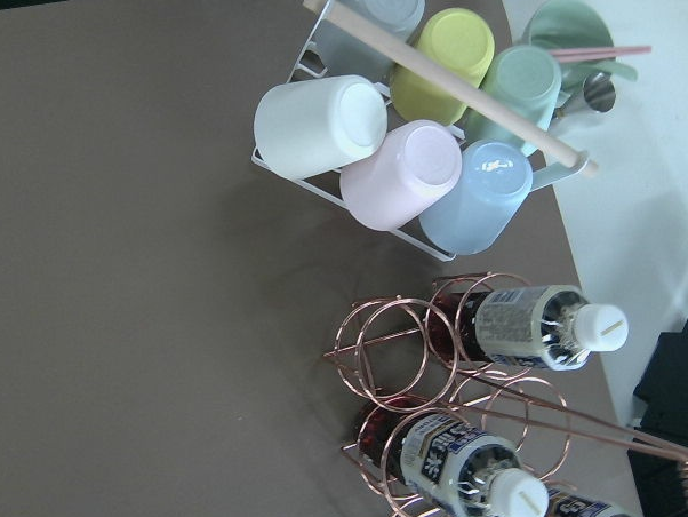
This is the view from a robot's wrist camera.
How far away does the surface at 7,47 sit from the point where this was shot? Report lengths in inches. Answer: It's roughly 17.9 in from the lens.
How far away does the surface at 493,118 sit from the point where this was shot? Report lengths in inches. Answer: It's roughly 15.4 in from the lens.
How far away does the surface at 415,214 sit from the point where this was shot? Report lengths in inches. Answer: It's roughly 16.4 in from the lens.
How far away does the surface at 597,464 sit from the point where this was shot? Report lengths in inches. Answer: It's roughly 22.9 in from the lens.
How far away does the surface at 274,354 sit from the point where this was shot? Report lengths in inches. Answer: It's roughly 19.6 in from the lens.
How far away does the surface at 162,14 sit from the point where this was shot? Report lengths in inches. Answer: It's roughly 19.5 in from the lens.
